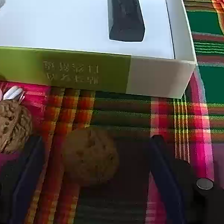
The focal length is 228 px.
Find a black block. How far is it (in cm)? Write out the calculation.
Pixel: (125, 12)
Edge pixels: (108, 11), (141, 10)
Size in pixels = √((141 - 108)² + (11 - 10)²) = 33 px
True size ≈ 2.6 cm
Distance = focal length · true size / size in pixels = 228 · 2.6 / 33 = 18.0 cm
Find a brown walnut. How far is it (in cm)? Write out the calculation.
Pixel: (90, 156)
Edge pixels: (62, 161), (117, 150)
Size in pixels = √((117 - 62)² + (161 - 150)²) = 56 px
True size ≈ 2.7 cm
Distance = focal length · true size / size in pixels = 228 · 2.7 / 56 = 11.0 cm
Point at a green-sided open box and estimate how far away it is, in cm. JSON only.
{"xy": [7, 64], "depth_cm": 13.9}
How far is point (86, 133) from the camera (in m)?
0.109
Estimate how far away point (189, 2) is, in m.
0.217
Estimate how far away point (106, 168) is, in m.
0.102
